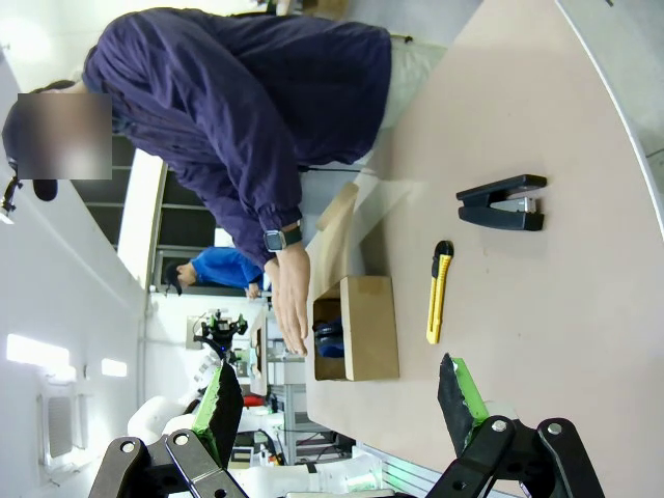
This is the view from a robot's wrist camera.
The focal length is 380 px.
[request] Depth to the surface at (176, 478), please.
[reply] Approximately 3 in.
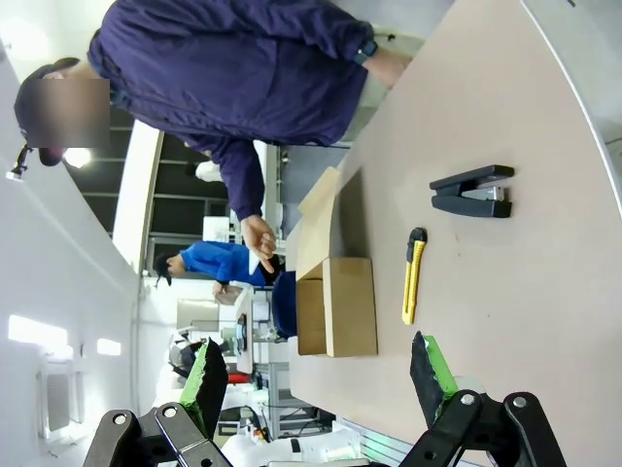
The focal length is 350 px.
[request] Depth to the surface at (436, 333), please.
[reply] Approximately 18 in.
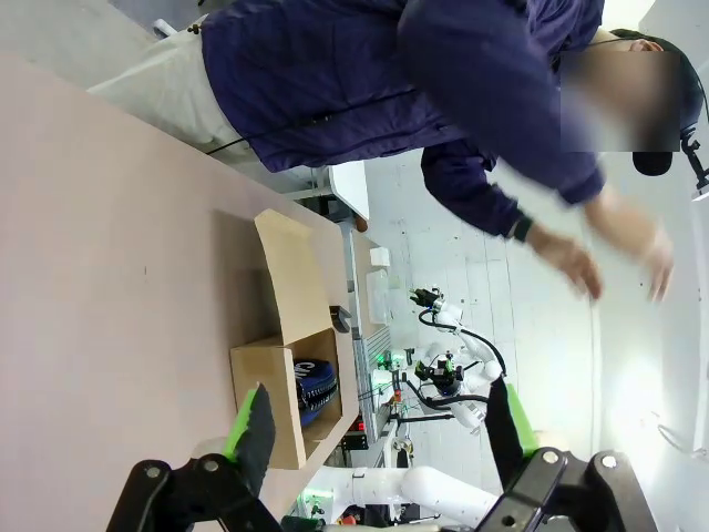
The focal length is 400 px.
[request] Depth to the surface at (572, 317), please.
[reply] Approximately 128 in.
